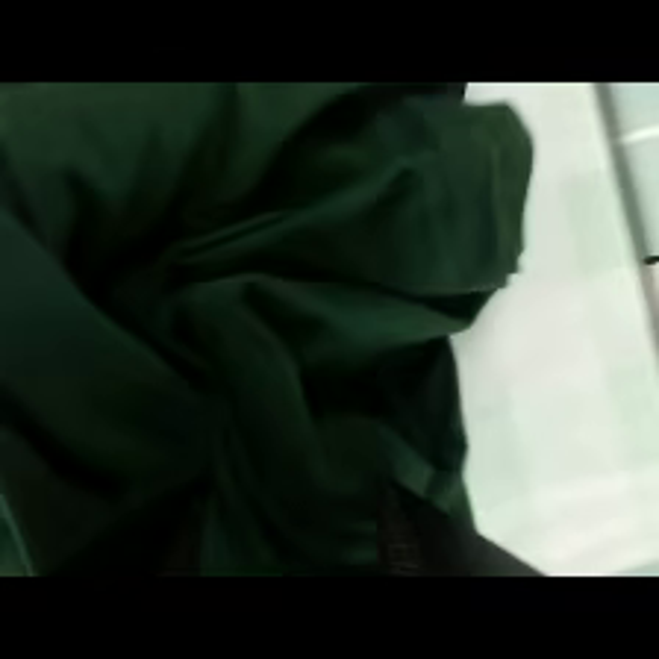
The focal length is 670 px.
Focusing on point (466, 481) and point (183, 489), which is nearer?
point (183, 489)

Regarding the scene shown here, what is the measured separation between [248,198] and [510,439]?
156mm

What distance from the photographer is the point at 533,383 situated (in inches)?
11.71

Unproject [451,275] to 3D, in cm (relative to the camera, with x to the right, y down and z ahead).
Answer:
(6.4, -3.5, 26.1)

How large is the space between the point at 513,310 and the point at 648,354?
66 millimetres

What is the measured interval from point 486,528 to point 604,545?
0.054 m

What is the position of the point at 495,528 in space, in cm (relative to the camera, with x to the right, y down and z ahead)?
(9.2, 7.2, 29.8)

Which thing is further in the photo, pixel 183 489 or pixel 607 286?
pixel 607 286

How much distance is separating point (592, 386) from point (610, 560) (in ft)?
0.258

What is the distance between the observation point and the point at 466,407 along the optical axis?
0.966ft

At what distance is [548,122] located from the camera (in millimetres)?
294

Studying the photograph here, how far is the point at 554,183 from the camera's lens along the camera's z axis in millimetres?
295

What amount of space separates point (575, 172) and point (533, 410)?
0.347 ft

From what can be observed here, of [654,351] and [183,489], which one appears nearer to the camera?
[183,489]

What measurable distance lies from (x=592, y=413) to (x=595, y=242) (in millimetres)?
75

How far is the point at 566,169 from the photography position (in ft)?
0.968

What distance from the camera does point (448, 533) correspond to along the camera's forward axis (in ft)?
0.495

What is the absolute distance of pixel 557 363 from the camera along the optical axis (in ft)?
0.978

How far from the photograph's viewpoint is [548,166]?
0.294 m

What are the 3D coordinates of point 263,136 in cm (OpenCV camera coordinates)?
(-0.8, -8.0, 23.4)

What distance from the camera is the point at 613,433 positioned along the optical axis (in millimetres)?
302
